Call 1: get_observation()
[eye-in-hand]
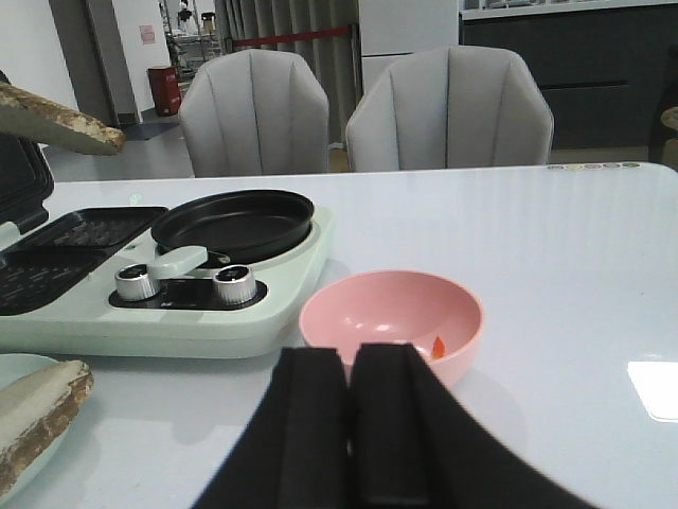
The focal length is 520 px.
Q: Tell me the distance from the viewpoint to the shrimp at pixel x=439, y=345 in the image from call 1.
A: About 40.8cm.
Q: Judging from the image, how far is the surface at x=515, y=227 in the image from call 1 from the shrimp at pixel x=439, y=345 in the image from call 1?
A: About 29.1cm.
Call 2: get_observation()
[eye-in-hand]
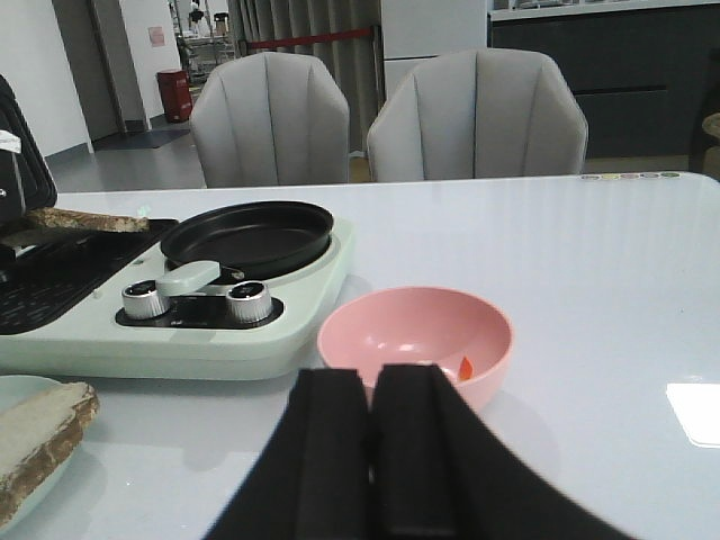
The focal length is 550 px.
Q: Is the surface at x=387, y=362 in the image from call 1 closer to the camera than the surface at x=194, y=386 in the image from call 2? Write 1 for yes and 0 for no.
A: 1
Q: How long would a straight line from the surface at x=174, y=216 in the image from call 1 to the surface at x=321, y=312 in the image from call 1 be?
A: About 23.9cm.
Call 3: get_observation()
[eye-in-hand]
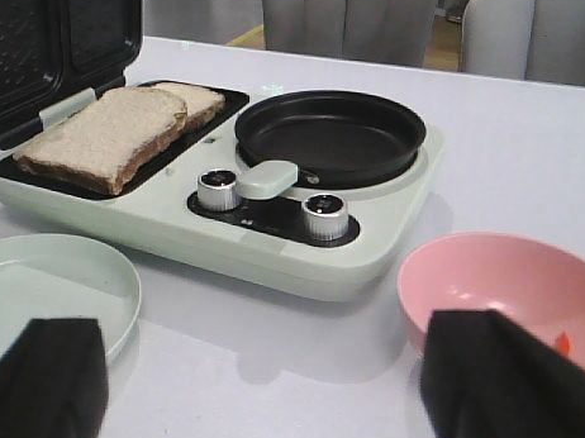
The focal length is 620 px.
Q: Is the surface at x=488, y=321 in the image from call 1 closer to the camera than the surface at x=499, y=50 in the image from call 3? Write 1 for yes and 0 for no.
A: 1
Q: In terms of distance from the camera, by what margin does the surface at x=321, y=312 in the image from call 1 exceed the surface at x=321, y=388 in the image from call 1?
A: About 30.7cm.
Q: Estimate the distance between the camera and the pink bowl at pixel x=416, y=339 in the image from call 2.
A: About 43.0cm.
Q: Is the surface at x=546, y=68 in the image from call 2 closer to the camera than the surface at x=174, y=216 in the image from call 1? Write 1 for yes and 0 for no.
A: 0
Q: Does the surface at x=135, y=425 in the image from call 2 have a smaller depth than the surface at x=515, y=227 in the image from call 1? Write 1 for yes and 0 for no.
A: 1
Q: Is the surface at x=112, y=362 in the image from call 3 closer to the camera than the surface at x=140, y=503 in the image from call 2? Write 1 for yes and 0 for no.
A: 0
